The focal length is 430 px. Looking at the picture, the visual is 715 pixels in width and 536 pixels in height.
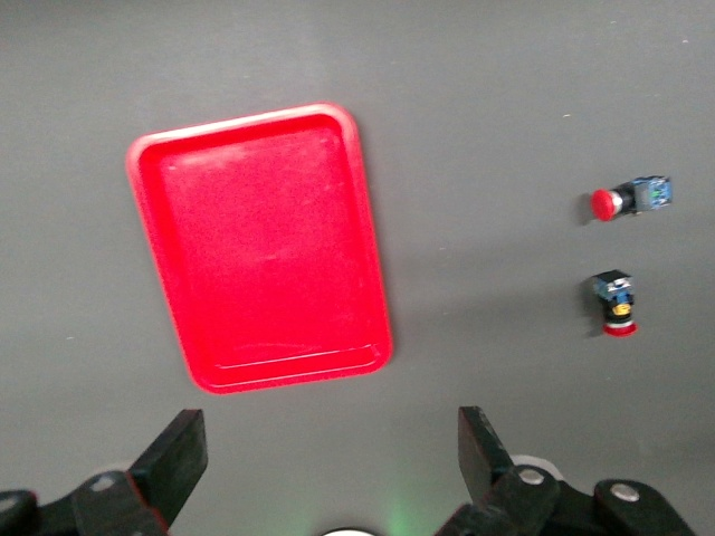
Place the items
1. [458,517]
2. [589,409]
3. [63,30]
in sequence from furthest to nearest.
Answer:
1. [589,409]
2. [63,30]
3. [458,517]

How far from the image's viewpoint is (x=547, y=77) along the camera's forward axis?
1.610 ft

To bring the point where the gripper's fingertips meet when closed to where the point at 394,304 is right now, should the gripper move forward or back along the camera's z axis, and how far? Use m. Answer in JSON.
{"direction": "forward", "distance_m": 0.400}

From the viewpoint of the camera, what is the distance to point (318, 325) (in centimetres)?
57.0

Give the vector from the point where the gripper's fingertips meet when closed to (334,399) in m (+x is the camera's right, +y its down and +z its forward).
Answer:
(-0.026, 0.114, 0.437)

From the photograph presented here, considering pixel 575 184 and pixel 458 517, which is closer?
pixel 458 517

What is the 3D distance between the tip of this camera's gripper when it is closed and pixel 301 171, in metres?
0.404

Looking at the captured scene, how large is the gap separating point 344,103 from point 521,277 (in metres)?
0.306

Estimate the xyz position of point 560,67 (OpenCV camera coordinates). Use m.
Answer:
(0.226, -0.233, 0.488)

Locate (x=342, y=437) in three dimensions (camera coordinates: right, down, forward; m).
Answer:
(-0.027, 0.235, 0.617)

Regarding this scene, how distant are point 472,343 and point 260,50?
1.452 feet

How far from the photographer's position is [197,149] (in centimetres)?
51.4

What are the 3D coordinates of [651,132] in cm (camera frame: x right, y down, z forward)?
(34.2, -16.5, 50.4)

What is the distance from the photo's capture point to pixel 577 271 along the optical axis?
55.0 centimetres

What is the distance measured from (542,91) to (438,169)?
146mm

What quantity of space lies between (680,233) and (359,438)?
499 millimetres

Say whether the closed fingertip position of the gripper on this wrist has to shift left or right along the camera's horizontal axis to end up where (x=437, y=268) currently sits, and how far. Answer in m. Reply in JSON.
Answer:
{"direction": "right", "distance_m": 0.107}

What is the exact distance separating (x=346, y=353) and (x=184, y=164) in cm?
31.2

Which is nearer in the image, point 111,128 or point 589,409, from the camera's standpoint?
point 111,128

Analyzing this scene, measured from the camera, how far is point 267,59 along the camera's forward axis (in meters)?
0.490

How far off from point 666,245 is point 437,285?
0.291 meters

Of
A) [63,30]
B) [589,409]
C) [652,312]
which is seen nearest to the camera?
[63,30]

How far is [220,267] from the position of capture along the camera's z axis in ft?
1.810

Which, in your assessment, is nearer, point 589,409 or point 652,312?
point 652,312

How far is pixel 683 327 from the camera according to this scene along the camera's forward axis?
0.567 metres

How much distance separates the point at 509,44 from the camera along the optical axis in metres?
0.482

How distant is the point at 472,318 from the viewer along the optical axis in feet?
1.863
